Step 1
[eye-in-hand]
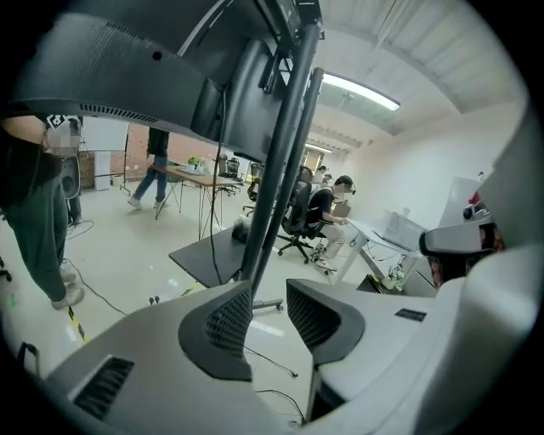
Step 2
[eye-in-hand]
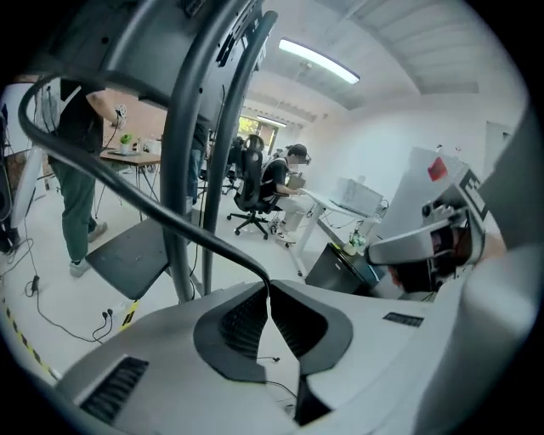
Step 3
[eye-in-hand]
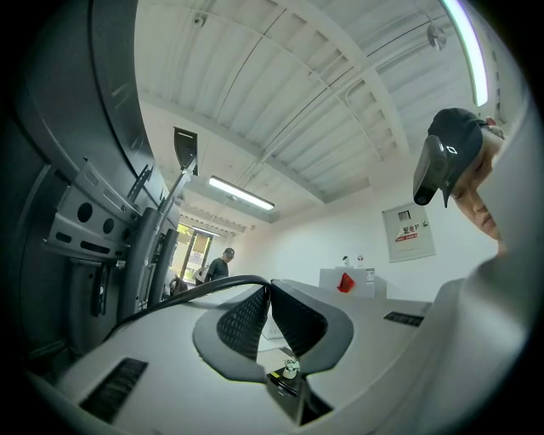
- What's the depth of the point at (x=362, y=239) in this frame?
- Somewhere near 1.60 meters.
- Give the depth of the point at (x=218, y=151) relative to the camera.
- Estimated at 1.87 meters.
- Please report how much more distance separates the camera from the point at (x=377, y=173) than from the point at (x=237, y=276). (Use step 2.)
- 0.66 meters farther.
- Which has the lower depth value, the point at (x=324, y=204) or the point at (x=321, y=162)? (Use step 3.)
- The point at (x=321, y=162) is closest.
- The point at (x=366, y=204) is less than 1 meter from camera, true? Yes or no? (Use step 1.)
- no
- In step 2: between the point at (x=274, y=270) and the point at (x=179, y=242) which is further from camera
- The point at (x=274, y=270), I'd say.
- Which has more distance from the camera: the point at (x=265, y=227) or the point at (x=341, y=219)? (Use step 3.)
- I think the point at (x=265, y=227).
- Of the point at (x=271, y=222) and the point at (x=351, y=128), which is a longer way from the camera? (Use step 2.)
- The point at (x=351, y=128), I'd say.
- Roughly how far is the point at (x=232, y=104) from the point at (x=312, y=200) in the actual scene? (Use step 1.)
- About 1.49 meters.
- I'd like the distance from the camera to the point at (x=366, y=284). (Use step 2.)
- 0.66 meters, roughly.
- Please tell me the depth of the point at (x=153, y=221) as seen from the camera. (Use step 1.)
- I'd say 1.43 meters.
